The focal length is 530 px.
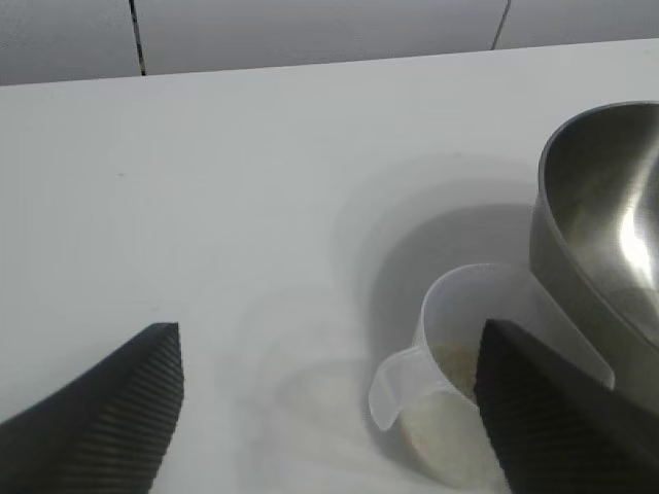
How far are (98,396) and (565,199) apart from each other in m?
0.271

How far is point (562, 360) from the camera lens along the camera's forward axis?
0.330ft

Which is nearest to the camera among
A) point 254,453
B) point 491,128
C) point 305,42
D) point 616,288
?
point 254,453

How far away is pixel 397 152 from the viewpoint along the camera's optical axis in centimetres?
39.2

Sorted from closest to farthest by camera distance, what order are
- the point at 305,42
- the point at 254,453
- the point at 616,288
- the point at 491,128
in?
the point at 254,453 → the point at 616,288 → the point at 491,128 → the point at 305,42

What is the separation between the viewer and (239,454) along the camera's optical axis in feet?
0.763

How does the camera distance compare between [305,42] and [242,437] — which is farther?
[305,42]

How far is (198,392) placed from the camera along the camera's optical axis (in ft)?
0.823

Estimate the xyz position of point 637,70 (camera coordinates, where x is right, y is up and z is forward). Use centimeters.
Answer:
(29.1, 15.7, 51.8)

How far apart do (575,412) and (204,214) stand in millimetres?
277

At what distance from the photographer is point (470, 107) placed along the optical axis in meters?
0.444

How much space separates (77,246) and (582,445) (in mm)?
289

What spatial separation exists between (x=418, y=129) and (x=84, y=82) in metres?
0.257

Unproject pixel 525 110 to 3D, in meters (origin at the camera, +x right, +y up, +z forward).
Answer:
(0.159, 0.103, 0.448)

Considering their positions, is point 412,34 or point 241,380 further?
point 412,34

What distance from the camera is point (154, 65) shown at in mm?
509

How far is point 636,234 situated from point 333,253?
181 millimetres

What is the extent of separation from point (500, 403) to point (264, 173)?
0.275m

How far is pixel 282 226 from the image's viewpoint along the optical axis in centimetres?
32.9

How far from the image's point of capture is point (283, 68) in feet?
1.491

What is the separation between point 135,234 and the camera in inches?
12.34

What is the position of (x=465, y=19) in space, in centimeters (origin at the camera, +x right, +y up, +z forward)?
(14.2, 23.4, 58.4)

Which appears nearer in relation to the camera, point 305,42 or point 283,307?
point 283,307
